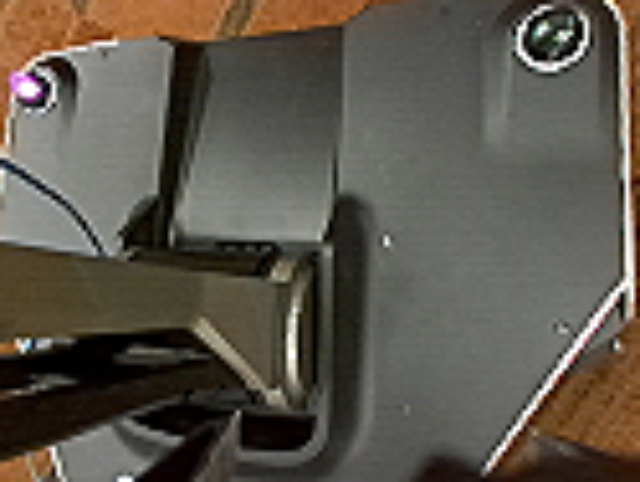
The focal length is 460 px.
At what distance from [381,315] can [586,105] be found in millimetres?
234

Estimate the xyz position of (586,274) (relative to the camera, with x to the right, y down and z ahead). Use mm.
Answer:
(205, 26, 360)

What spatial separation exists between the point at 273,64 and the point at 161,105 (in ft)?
0.41

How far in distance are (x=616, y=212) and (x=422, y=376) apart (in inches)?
7.74

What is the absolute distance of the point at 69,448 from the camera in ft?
1.62

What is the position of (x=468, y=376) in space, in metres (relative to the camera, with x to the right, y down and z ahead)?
(0.117, 0.108, 0.368)

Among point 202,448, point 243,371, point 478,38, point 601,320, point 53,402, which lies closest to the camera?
point 202,448

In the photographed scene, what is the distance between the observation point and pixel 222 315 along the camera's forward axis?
26.8cm

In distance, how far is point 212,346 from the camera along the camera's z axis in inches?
10.30

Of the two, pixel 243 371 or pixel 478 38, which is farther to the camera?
pixel 478 38

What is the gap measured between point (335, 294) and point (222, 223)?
15.8 cm

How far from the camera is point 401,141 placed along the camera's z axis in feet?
1.32

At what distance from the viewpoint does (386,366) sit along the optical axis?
37.9 cm

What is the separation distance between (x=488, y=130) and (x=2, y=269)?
1.165 feet

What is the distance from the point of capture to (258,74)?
489mm

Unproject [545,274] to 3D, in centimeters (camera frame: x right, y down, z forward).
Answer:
(17.7, 2.6, 36.6)

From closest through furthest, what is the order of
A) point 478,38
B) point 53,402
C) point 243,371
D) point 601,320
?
point 53,402, point 243,371, point 601,320, point 478,38

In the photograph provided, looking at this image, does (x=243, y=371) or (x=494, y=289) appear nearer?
(x=243, y=371)

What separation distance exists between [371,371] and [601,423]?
1.338ft

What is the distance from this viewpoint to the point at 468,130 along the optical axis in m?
0.39

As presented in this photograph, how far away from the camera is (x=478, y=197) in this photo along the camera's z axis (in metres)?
0.38

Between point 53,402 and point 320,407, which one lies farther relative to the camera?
point 320,407

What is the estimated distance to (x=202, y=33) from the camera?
598mm
